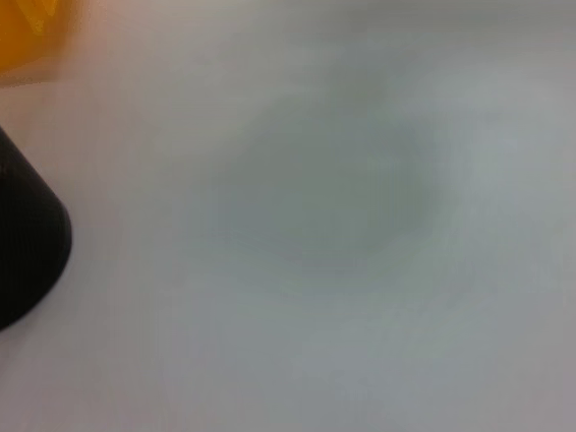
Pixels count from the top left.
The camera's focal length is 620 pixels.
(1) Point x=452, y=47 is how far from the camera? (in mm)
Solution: Around 306 millimeters.
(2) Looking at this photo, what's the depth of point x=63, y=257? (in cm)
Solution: That's 26.6 centimeters.
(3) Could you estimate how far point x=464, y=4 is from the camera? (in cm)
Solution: Roughly 32.1 centimeters.
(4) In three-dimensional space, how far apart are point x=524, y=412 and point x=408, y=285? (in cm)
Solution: Somewhere around 6.0 centimeters.
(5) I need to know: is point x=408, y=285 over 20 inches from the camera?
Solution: no
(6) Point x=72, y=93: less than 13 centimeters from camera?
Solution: no
